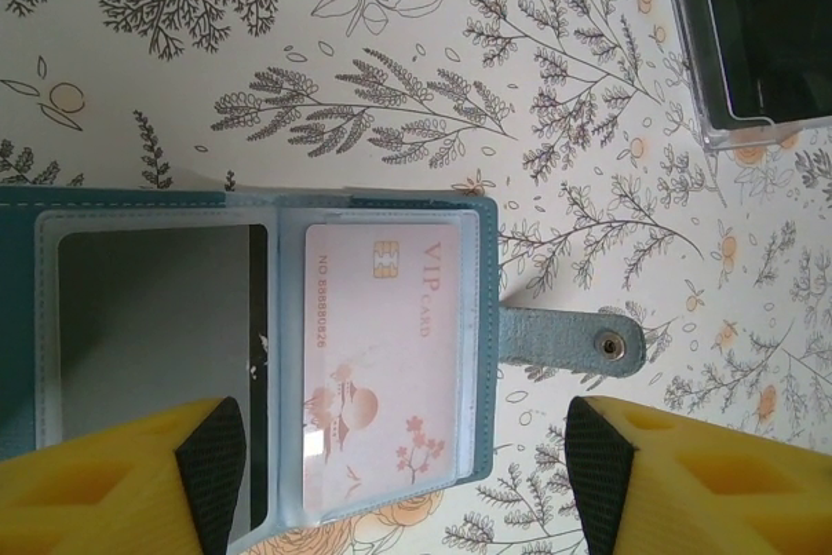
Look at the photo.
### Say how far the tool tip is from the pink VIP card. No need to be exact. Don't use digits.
Eight centimetres.

